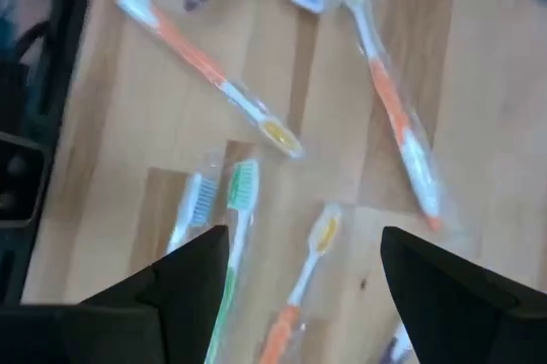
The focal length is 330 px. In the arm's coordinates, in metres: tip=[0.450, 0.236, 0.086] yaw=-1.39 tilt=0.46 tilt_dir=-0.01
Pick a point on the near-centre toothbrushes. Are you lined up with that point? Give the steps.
Near-centre toothbrushes: pixel (307, 265)
Going straight down, the gripper lands at: (276, 228)
Gap right in the image ≈ 0.019 m
Gap up in the image ≈ -0.023 m
Image right, in the arm's axes = (cos(yaw), sin(yaw)) = (cos(-1.39), sin(-1.39)) = (0.180, -0.984)
Image up, in the arm's axes = (-sin(yaw), cos(yaw)) = (0.984, 0.180)
Move = gap right · image right + gap up · image up = 0.019 · (0.180, -0.984) + (-0.023) · (0.984, 0.180) = (-0.019, -0.023) m
New position = tip + move = (0.450, 0.236) + (-0.019, -0.023) = (0.431, 0.213) m
Distance to move = √((-0.019)² + (-0.023)²) = 0.030 m
Lined up (within 0.02 m)? 0.030 ≥ 0.02, so no
